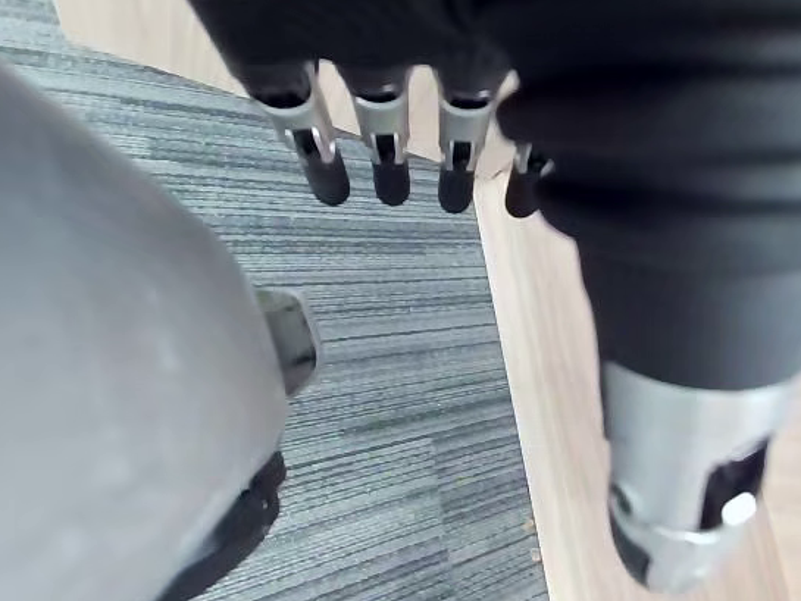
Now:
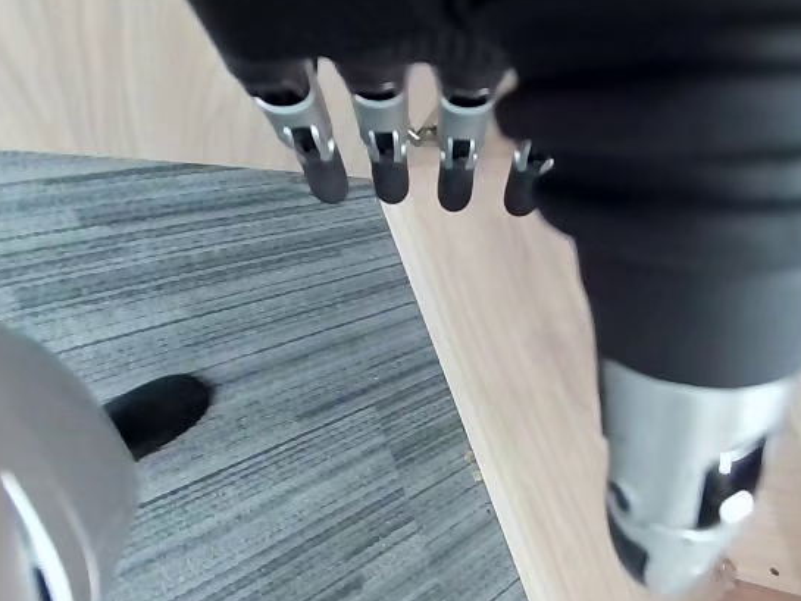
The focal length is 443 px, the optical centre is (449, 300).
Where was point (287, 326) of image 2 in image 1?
[350, 321]
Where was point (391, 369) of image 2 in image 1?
[457, 397]
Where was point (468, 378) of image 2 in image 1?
[548, 427]
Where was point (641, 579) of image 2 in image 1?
on the gripper
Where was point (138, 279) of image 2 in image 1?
[202, 230]
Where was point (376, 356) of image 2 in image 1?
[443, 378]
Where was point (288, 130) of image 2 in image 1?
on the gripper
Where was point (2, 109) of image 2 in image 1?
out of view
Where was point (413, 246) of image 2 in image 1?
[507, 258]
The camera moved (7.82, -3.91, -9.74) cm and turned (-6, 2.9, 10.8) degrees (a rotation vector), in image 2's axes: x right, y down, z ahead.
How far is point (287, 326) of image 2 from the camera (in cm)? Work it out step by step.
Match in image 1: (350, 321)
Lens distortion: small
Corrected for the turn = (350, 321) rotated by (6, -2.9, -10.8) degrees = (328, 295)
Parallax in x = 328 - 287 = 41 px
Pixels from centre = 328 - 449 = -121 px
Depth = (focal length * move right - pixels from centre * move ahead) / parallax = (443 * 7.82 - (-121) * (-9.74)) / 41 = (3464.26 - 1178.54) / 41 = 2285.72 / 41 = 55.7 cm
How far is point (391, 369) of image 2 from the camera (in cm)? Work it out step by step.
Match in image 1: (457, 397)
Lens distortion: small
Corrected for the turn = (457, 397) rotated by (6, -2.9, -10.8) degrees = (448, 348)
Parallax in x = 448 - 391 = 57 px
Pixels from centre = 448 - 449 = -1 px
Depth = (focal length * move right - pixels from centre * move ahead) / parallax = (443 * 7.82 - (-1) * (-9.74)) / 57 = (3464.26 - 9.74) / 57 = 3454.52 / 57 = 60.6 cm
